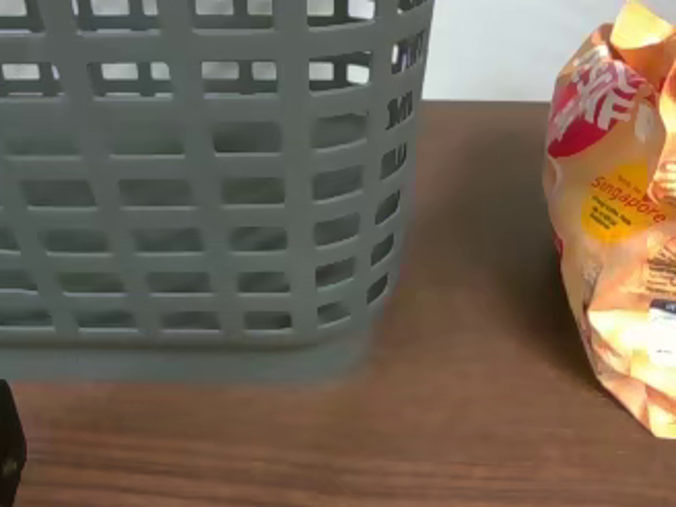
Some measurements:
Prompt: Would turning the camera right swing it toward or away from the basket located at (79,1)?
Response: Away from.

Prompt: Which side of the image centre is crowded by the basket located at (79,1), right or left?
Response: Left.

